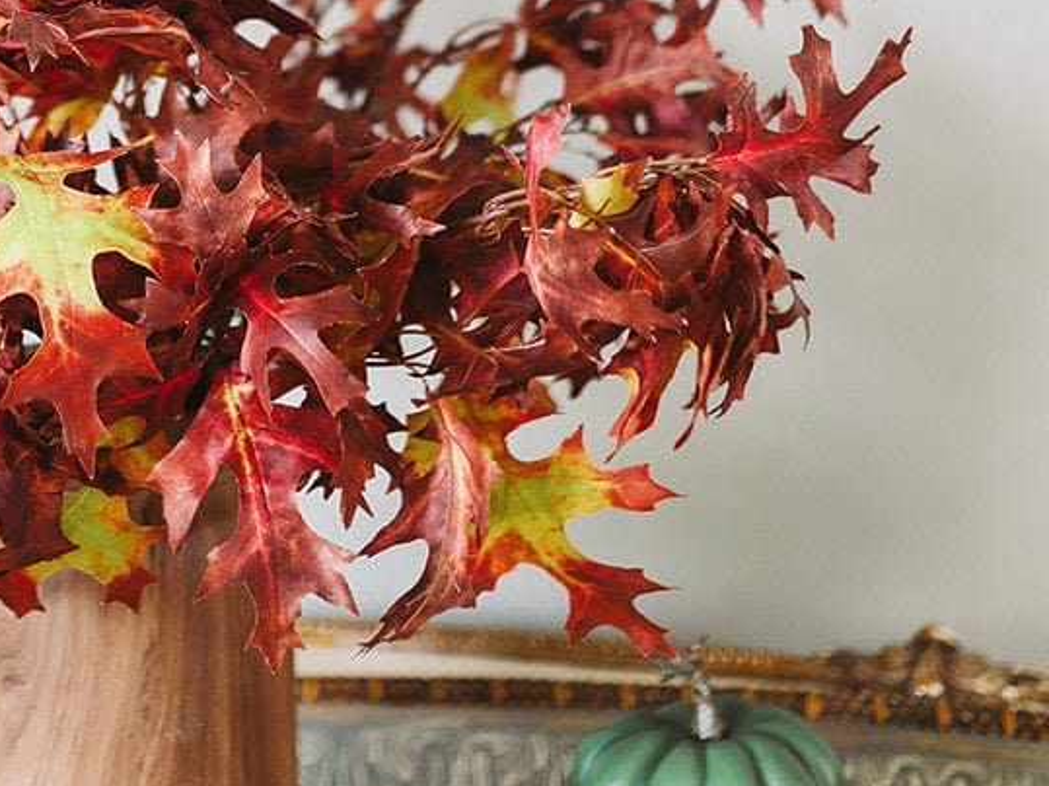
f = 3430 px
Q1. I want to know how far the autumn leaf arrangement is from the camera. (Unit: mm) Number only.
A1. 1152

Q2. What depth does the camera see the wooden cylindrical vase at, in mm? Number only.
A2. 1238

Q3. Find the distance between the autumn leaf arrangement at (127, 189) and the red oak leaf at (47, 277). (Unit: mm) Number only.
A3. 56

